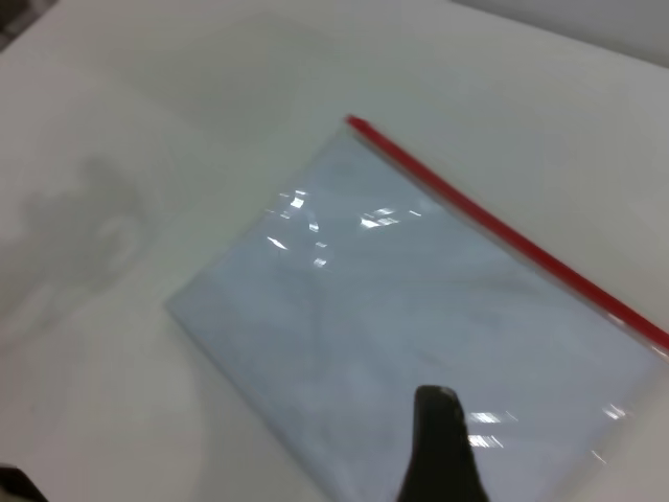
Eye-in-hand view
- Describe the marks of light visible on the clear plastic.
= Small, bright white glints are scattered across its shiny surface.
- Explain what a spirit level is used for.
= A spirit level is used to check whether a surface is perfectly horizontal or vertical.
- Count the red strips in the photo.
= There is one red strip.
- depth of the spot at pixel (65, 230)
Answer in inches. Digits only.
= 23.6
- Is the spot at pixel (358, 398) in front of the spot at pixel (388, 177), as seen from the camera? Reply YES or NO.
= YES
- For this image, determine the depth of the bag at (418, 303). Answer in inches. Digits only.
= 18.3
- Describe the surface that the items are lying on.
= They are lying on a plain, smooth, pale surface.
